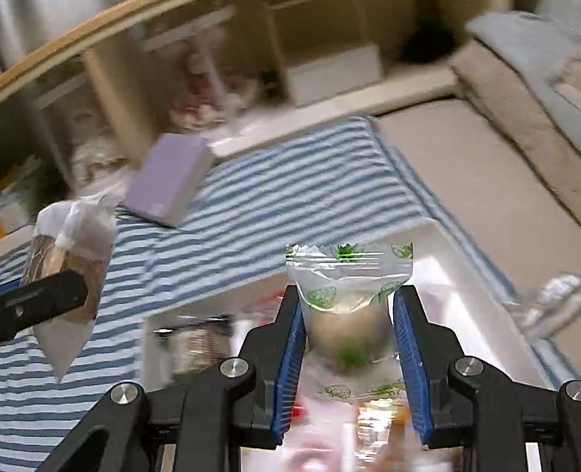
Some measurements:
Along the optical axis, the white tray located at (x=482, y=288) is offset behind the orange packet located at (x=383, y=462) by 2.0 inches.
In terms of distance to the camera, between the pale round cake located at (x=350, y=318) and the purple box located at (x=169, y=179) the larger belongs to the purple box.
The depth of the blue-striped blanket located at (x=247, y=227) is 18.2 inches.
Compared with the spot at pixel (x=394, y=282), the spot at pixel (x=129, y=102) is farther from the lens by 16.5 inches.
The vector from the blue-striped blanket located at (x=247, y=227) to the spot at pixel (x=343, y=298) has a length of 14.1 inches.
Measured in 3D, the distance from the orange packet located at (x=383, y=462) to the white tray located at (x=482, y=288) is 6.4 inches.
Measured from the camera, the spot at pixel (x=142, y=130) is 22.4 inches away.
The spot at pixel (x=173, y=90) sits 24.0 inches from the camera.
